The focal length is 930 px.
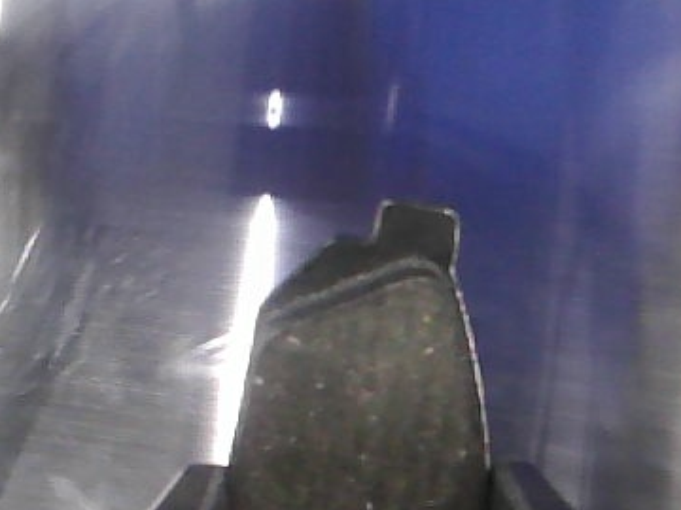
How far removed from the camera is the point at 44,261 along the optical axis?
1.233 ft

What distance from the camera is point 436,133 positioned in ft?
1.289

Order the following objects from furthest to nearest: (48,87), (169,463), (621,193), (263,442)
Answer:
(48,87), (621,193), (169,463), (263,442)

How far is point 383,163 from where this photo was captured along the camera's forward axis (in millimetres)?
387

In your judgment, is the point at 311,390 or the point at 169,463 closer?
the point at 311,390

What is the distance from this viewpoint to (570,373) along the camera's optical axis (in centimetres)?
34.0

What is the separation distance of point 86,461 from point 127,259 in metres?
0.086

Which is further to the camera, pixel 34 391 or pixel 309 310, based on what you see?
pixel 34 391

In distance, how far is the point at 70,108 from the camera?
416 millimetres

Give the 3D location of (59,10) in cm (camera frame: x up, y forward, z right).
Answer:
(11.0, 43.2, -12.6)

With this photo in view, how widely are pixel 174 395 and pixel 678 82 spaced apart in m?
0.241

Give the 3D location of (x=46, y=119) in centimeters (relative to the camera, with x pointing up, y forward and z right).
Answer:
(5.8, 41.2, -12.7)

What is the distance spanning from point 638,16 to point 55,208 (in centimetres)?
26.1

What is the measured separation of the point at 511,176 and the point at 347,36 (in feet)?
0.344

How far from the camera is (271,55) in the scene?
0.426 meters

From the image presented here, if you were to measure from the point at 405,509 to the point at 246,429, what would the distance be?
2.3cm

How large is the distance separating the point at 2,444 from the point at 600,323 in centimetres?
22.1

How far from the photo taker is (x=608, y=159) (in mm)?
379

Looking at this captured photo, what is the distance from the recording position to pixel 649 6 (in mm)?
415

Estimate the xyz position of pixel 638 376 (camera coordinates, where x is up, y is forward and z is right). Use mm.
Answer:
(-44, 336, 107)

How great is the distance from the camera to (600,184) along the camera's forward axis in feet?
1.226

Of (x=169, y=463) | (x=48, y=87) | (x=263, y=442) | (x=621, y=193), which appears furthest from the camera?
(x=48, y=87)

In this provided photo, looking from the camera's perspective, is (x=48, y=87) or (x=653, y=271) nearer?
(x=653, y=271)
